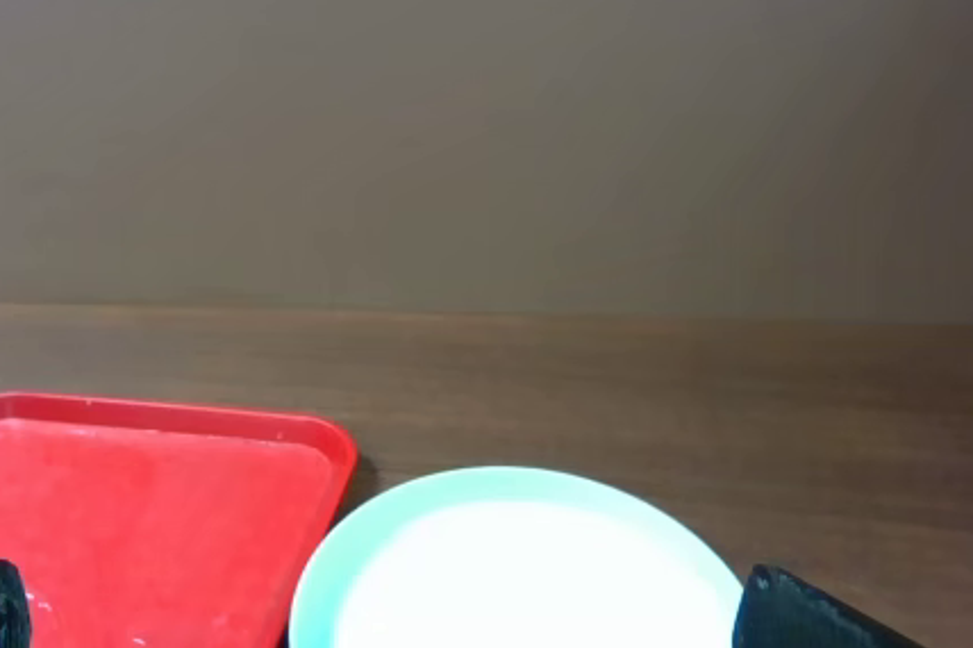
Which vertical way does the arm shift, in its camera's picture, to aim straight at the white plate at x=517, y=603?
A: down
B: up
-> A
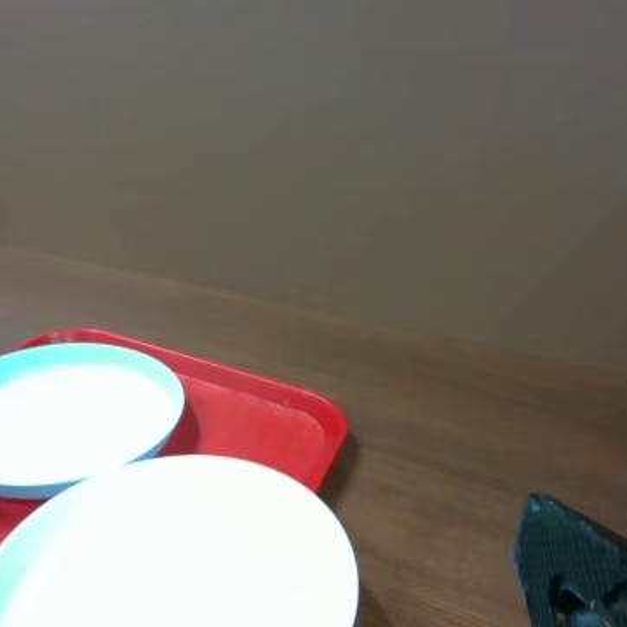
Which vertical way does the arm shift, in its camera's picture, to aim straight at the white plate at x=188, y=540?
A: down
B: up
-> A
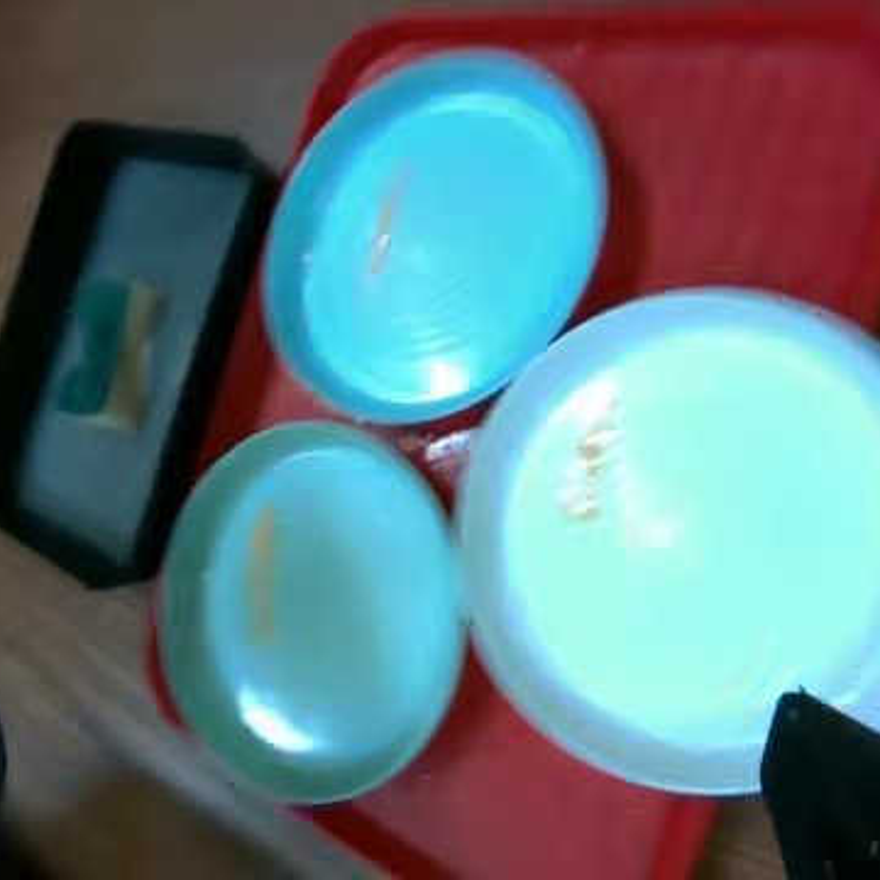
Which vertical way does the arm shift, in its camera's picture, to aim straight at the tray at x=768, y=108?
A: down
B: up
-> B
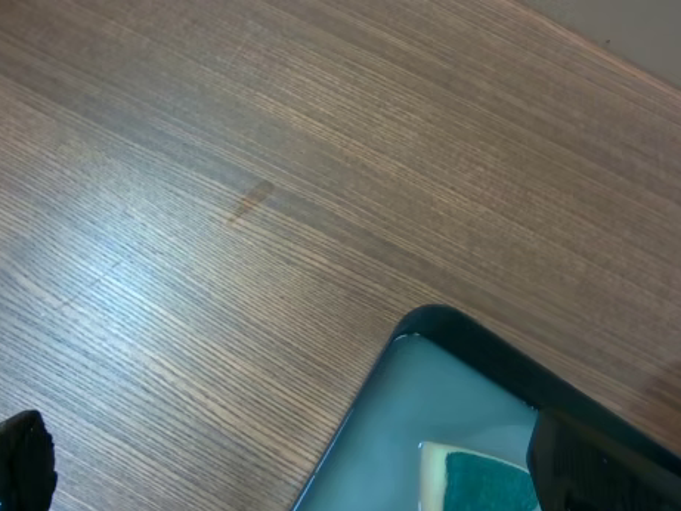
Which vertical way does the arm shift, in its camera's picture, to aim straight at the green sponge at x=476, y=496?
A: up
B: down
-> B
